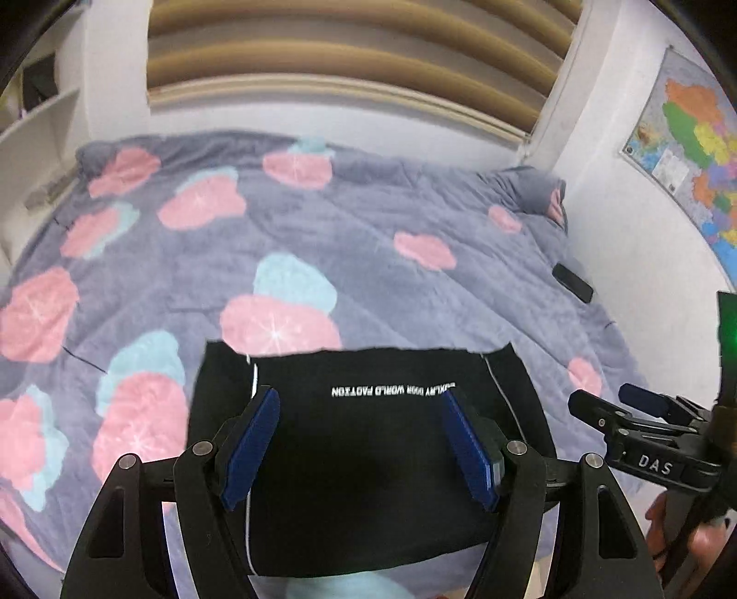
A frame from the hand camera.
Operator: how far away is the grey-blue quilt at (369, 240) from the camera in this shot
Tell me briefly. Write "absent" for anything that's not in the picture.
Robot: The grey-blue quilt at (369, 240) appears at a camera distance of 644 millimetres.
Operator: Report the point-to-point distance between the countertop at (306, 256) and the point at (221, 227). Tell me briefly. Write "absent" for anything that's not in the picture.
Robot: absent
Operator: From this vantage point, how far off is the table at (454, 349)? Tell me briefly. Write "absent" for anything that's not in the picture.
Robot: absent
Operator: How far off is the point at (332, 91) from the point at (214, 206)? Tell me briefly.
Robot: As the crow flies, the point at (214, 206) to the point at (332, 91) is 490 millimetres.
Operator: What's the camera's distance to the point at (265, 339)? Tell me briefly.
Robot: The estimated depth of the point at (265, 339) from the camera is 452 millimetres.
